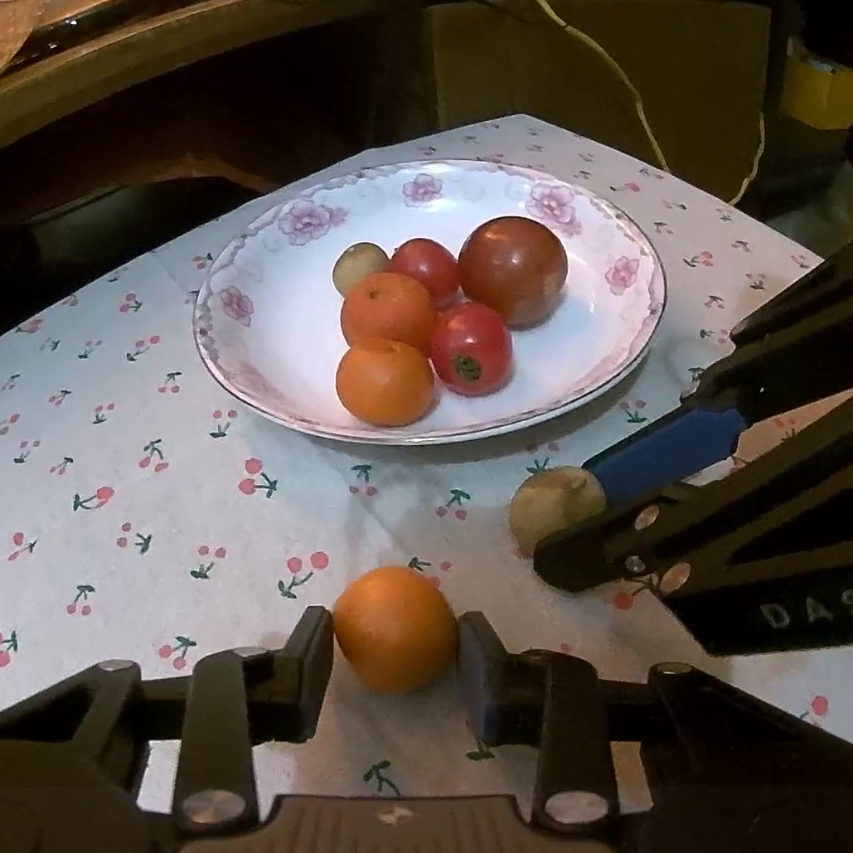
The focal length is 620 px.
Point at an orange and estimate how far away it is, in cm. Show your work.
Pixel: (396, 627)
Endpoints: (362, 574), (429, 686)
Apparent size = √((429 − 362)² + (686 − 574)²) = 131 px
Physical size ≈ 3.3 cm
Distance from the camera = focal length × physical size / apparent size = 620 × 3.3 / 131 = 15.6 cm
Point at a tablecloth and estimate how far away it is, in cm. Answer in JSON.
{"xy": [57, 501], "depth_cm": 22.0}
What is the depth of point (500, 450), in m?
0.211
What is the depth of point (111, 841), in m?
0.049
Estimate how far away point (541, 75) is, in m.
0.379
